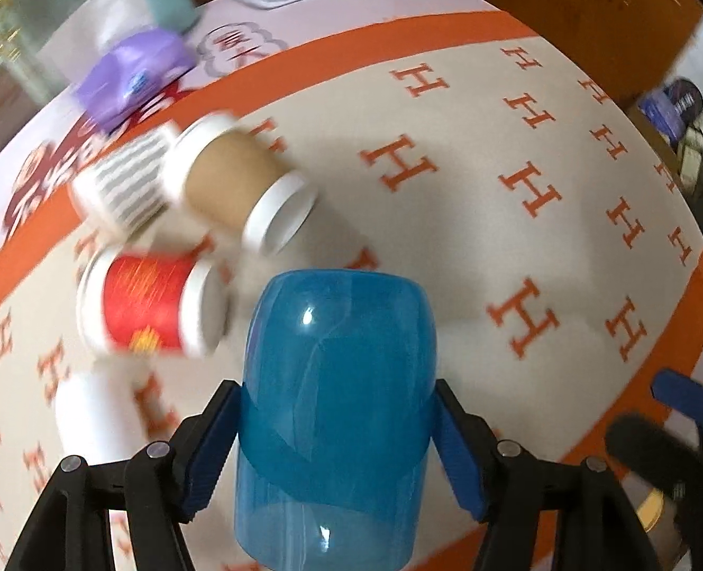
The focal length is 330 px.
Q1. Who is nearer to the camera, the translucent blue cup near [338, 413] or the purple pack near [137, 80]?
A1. translucent blue cup

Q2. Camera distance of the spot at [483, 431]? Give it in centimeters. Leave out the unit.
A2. 8.5

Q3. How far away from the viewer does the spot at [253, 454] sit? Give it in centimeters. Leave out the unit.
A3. 9.5

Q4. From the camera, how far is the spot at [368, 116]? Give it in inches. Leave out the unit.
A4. 10.6

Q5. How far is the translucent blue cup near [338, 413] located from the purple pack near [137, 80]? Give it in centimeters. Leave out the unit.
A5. 39.2

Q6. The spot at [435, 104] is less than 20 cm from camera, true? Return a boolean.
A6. False

